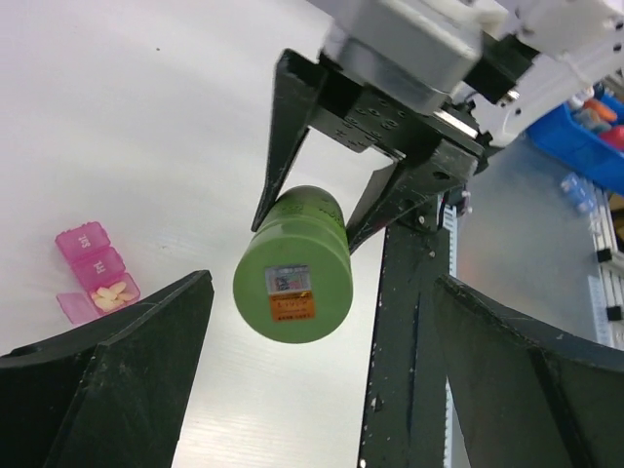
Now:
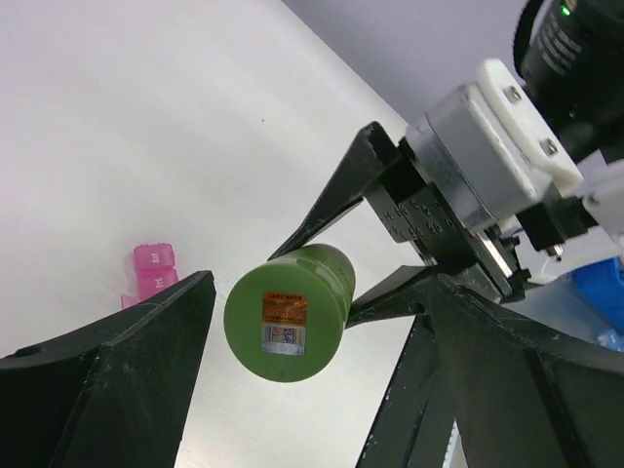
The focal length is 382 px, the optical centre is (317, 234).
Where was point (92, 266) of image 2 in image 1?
[13, 274]
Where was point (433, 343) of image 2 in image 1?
[411, 238]
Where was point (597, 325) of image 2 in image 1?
[558, 172]
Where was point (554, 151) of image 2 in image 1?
moved
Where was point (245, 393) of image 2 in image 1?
[236, 347]
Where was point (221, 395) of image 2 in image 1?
[212, 357]
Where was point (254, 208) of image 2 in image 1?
[182, 153]
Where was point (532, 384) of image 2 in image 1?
on the gripper
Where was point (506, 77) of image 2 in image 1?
moved
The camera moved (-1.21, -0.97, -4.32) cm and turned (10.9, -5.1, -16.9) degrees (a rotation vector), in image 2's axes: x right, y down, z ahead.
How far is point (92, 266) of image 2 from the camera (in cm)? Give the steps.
Match in image 1: (13, 274)
Lens distortion: small
Without the rotation = (13, 274) rotated by (-10.9, 5.1, 16.9) degrees = (52, 261)
Disparity in x = 52 - 92 = -40 px
Pixels from centre = 52 - 317 = -265 px
Depth = (focal length × move right - pixels from centre × move ahead) / disparity = (382 × (-1.21) - (-265) × (-4.32)) / (-40) = (-462.22 - 1144.8) / (-40) = -1607.02 / (-40) = 40.2 cm
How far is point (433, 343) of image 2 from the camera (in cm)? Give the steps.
Match in image 1: (411, 238)
Lens distortion: small
Without the rotation = (411, 238) rotated by (-10.9, 5.1, 16.9) degrees = (434, 346)
Disparity in y = 346 - 343 = 3 px, too small to triangulate
Depth ≈ 57.6 cm
